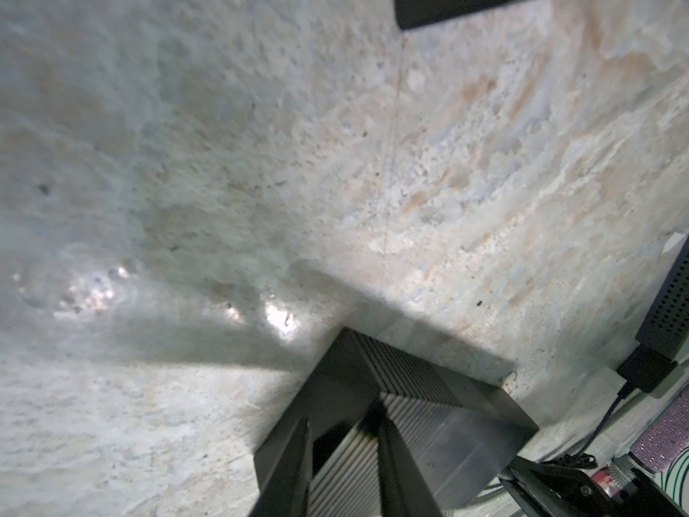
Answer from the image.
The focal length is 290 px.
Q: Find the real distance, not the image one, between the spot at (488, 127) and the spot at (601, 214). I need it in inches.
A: ~3.7 inches
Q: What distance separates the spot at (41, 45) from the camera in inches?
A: ~1.9 inches
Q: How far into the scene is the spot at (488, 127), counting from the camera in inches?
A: ~3.7 inches
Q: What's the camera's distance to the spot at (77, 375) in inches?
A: ~2.9 inches
